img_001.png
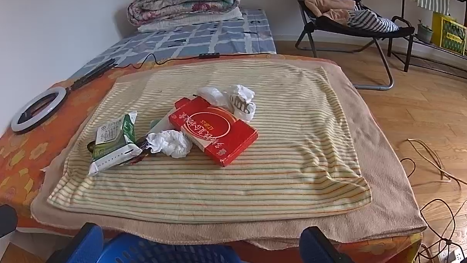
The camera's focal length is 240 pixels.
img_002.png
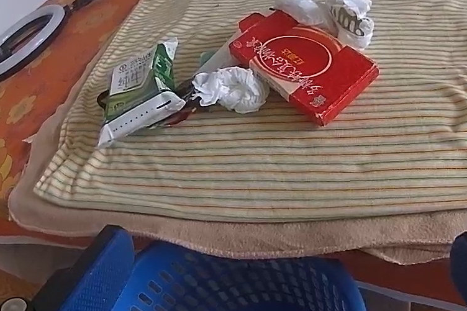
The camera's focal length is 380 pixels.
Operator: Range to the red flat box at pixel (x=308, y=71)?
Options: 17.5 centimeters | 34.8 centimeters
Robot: 34.8 centimeters
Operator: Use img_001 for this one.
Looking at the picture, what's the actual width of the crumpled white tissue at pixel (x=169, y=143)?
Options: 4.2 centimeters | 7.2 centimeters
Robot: 4.2 centimeters
